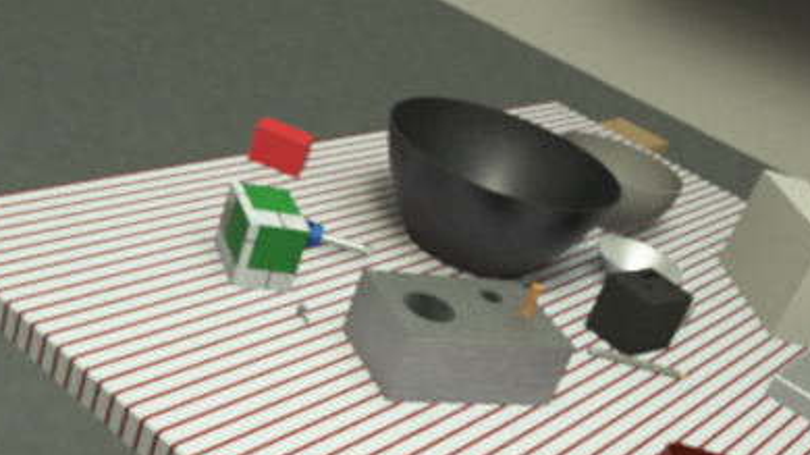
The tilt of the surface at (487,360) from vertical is 0°.
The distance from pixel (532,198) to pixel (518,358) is 37.2 centimetres.
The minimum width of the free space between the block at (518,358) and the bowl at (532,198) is 7.2 centimetres.
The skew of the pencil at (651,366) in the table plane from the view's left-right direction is 3°.
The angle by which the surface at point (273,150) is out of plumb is 0°.
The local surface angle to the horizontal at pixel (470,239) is 61°.
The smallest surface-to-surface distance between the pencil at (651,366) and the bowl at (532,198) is 10.2 centimetres.
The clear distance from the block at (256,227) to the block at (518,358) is 6.1 centimetres.
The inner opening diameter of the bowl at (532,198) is 24.2 centimetres.
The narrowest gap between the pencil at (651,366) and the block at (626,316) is 0.7 centimetres.
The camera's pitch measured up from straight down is 67°.
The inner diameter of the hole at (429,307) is 4.5 centimetres.
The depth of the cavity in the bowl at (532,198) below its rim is 10.8 centimetres.
